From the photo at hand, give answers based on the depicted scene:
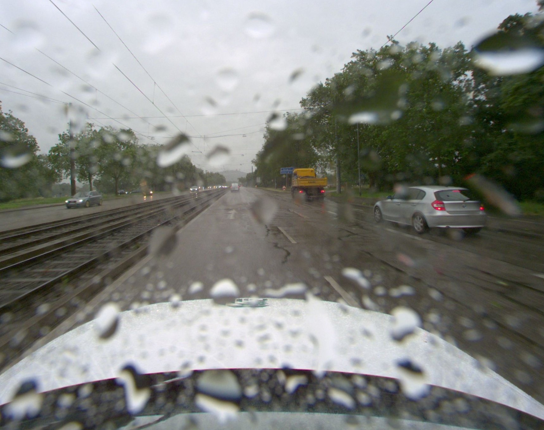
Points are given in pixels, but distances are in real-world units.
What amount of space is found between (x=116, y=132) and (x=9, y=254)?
5425 cm

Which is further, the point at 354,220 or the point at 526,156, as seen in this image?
the point at 526,156

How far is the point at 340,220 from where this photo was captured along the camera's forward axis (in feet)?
42.1

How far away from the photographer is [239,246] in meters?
7.64

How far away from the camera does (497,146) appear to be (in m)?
17.5

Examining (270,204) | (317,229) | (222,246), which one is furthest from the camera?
(270,204)

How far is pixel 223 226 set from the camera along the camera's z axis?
36.7ft

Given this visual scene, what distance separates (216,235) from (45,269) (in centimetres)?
453

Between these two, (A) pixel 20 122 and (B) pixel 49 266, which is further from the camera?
(A) pixel 20 122

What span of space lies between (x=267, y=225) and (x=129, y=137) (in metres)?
53.0

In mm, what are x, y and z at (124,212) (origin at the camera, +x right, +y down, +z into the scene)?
(-9974, -148, 19772)

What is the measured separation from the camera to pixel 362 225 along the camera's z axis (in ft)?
37.7

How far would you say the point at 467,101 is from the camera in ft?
65.8

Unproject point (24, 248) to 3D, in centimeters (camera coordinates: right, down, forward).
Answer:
(-703, 95, 811)

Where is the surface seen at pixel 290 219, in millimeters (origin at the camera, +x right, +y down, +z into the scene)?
(731, 161, 13430)

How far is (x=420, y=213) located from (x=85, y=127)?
5180 centimetres

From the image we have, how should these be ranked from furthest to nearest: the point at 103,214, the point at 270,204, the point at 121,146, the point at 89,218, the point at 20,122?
the point at 121,146, the point at 20,122, the point at 270,204, the point at 103,214, the point at 89,218

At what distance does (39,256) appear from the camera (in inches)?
287

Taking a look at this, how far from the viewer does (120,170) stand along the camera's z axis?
5710cm

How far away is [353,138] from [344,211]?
20.3m

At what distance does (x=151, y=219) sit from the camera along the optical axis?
15.2 m

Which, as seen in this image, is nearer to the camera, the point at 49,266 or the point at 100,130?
the point at 49,266

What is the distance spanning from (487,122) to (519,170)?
5095 mm
